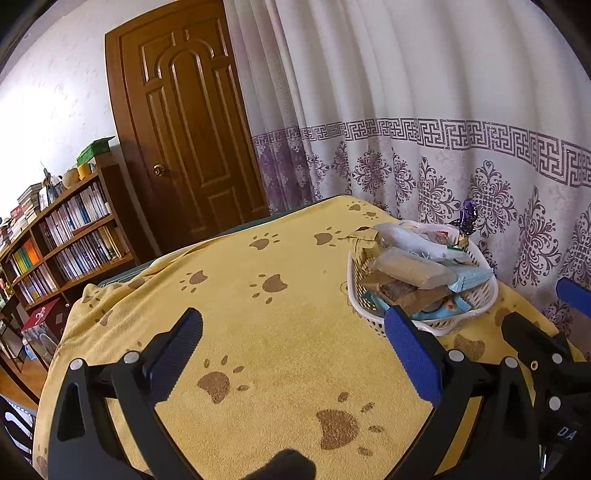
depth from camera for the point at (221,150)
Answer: 48 inches.
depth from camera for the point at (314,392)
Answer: 8 inches.
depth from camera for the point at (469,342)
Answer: 7 inches.
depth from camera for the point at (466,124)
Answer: 9 inches.
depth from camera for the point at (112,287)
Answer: 16 inches.
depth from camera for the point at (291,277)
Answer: 14 inches.
